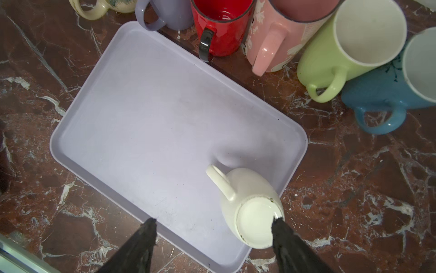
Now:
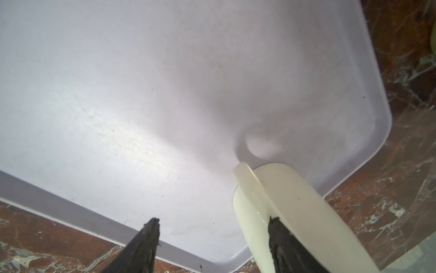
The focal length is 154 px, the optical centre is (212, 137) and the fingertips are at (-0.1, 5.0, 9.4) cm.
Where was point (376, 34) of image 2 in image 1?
[266, 91]
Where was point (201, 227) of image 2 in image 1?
[204, 224]
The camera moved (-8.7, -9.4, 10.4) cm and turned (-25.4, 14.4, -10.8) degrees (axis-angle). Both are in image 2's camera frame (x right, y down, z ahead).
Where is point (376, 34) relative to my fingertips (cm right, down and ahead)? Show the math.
In image 1: (266, 91)
Lens distortion: small
Without the rotation = (266, 91) rotated by (25.4, -14.4, 10.8) degrees = (249, 17)
Disparity in x = 249 - 376 = -127 px
Pixels from centre = 249 - 212 = 37 px
Depth = (focal length · move right - pixels from centre · move ahead) / disparity = (154 · (-8.7) - 37 · 10.4) / (-127) = (-1339.8 - 384.8) / (-127) = -1724.6 / (-127) = 13.6 cm
Right of the camera ≈ 14.6 cm
Down from the camera ≈ -8.6 cm
Offset = (right, down, depth) - fingertips = (14.6, -8.6, 13.6) - (-0.1, 5.0, 9.4) = (14.7, -13.6, 4.2) cm
Between the fingers? no
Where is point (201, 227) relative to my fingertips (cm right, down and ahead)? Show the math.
In image 1: (204, 224)
Lens distortion: small
Without the rotation = (204, 224) rotated by (25.4, -14.4, 10.8) degrees = (158, 144)
Disparity in y = 144 - 227 = -83 px
Pixels from centre = 144 - 137 = 7 px
Depth = (focal length · move down - pixels from centre · move ahead) / disparity = (154 · (-9.4) - 7 · 10.4) / (-83) = (-1447.6 - 72.8) / (-83) = -1520.4 / (-83) = 18.3 cm
Right of the camera ≈ -1.2 cm
Down from the camera ≈ 10.0 cm
Offset = (right, down, depth) - fingertips = (-1.2, 10.0, 18.3) - (-0.1, 5.0, 9.4) = (-1.1, 5.0, 8.9) cm
Between the fingers? no
